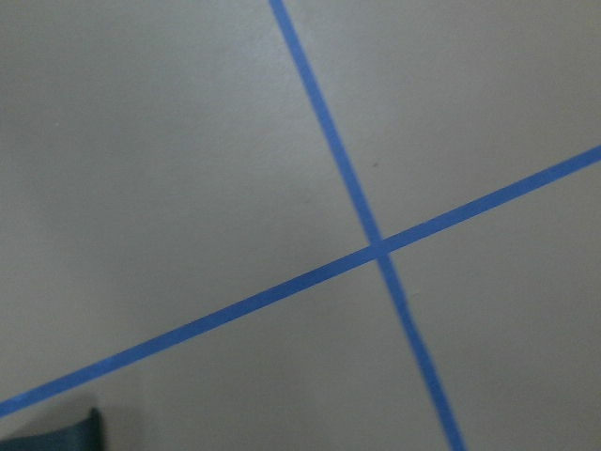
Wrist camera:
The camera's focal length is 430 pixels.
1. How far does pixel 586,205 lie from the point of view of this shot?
It's roughly 324mm from the lens.
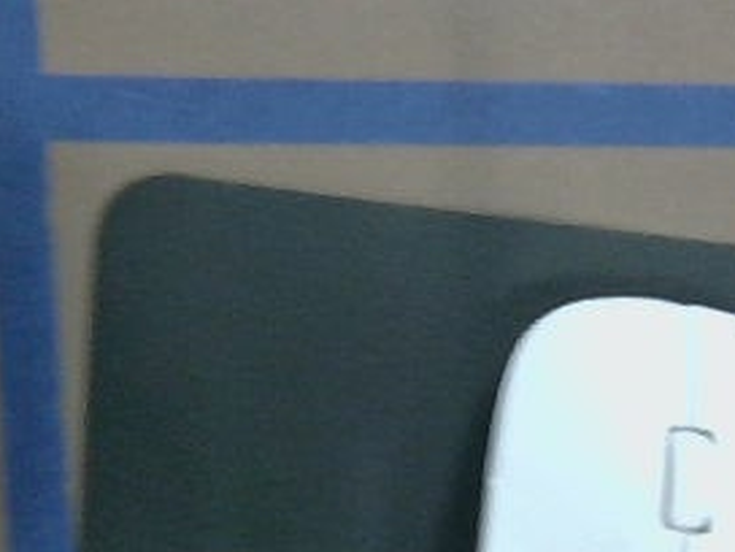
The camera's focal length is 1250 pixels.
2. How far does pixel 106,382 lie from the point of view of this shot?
It's roughly 214mm from the lens.
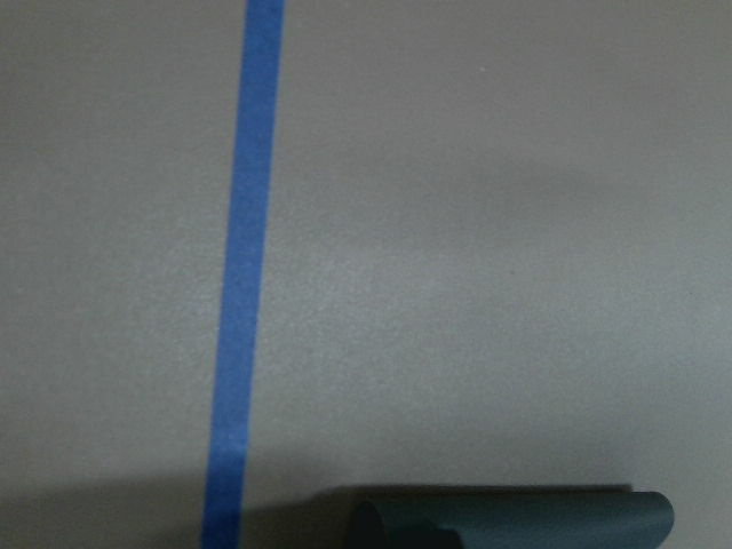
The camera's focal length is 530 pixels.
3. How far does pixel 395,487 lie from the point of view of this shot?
It's roughly 173mm from the lens.
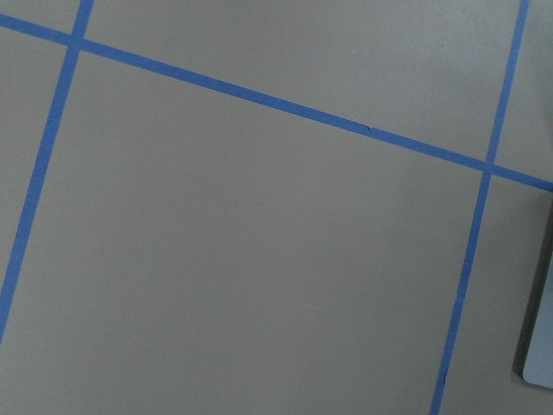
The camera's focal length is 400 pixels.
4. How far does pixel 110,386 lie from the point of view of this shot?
It's roughly 341mm from the lens.
